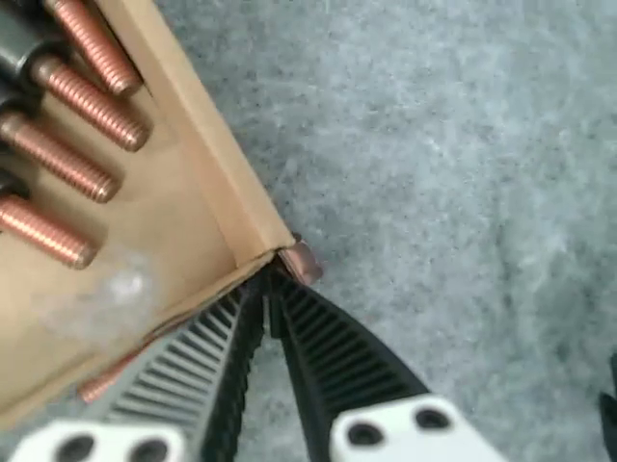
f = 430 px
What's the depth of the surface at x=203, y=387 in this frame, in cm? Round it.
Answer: Somewhere near 9 centimeters.
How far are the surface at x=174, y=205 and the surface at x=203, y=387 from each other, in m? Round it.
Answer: About 0.07 meters apart.
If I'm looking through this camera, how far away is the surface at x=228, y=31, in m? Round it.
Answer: Around 0.17 meters.
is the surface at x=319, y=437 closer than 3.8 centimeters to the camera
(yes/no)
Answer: No
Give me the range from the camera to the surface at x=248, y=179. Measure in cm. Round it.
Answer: Its depth is about 12 centimeters.
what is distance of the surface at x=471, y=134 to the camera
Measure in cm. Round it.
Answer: I'd estimate 18 centimeters.
